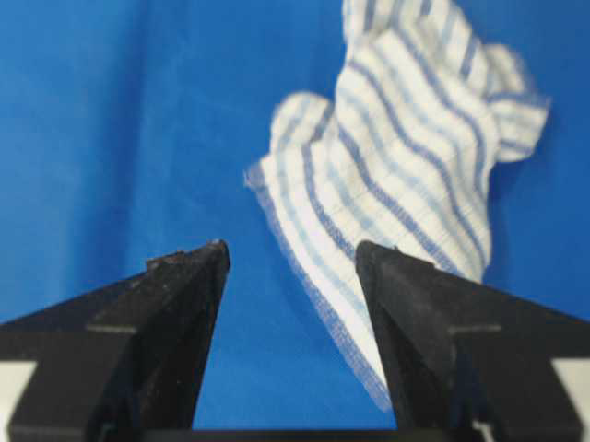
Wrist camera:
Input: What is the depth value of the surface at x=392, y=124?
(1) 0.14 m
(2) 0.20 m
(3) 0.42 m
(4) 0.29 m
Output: 4
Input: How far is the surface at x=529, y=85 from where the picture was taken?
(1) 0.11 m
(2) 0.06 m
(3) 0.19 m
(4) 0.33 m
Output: 4
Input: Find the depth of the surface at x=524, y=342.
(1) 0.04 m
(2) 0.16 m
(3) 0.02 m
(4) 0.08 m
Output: 4
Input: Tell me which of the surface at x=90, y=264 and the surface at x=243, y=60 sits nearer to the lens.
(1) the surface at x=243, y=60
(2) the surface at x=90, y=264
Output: 2
